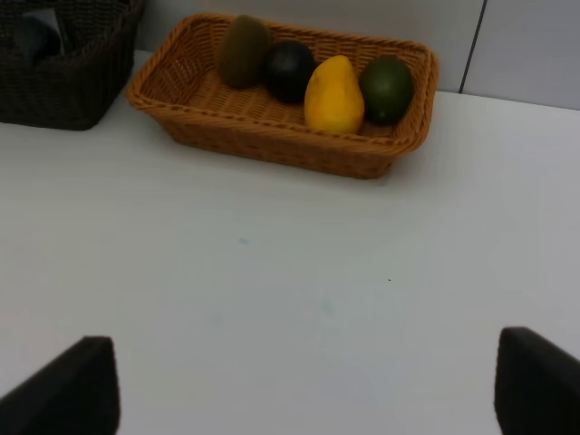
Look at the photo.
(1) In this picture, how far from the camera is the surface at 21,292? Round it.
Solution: 47 centimeters
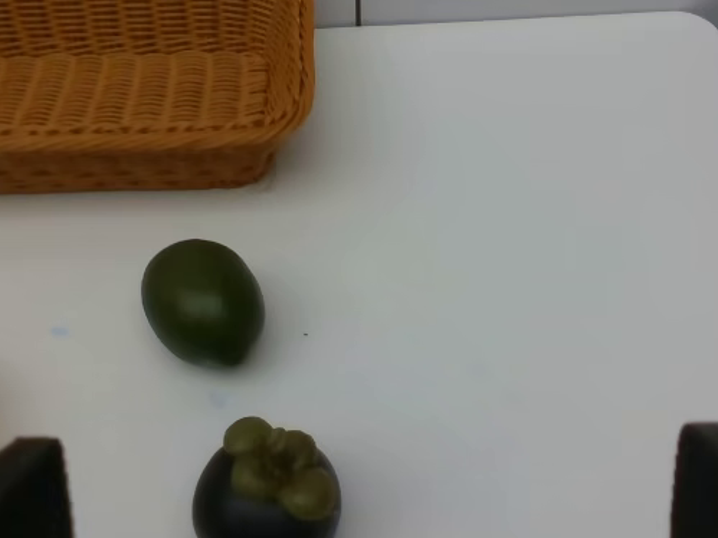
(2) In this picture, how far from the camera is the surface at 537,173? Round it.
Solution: 57 centimeters
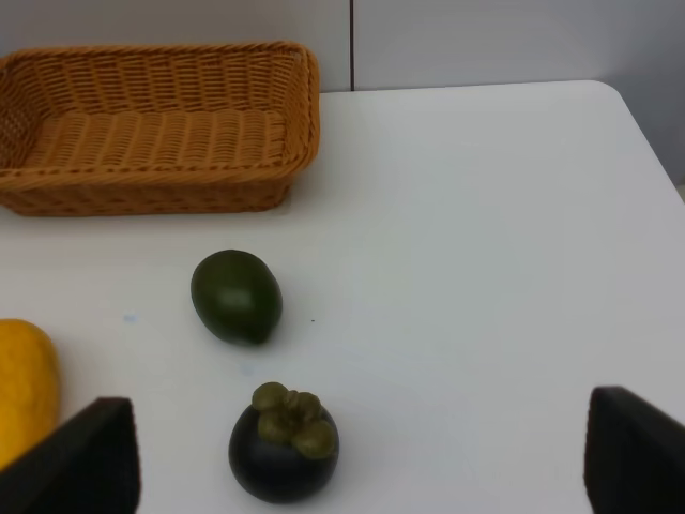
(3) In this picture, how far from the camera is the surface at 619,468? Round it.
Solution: 11 centimeters
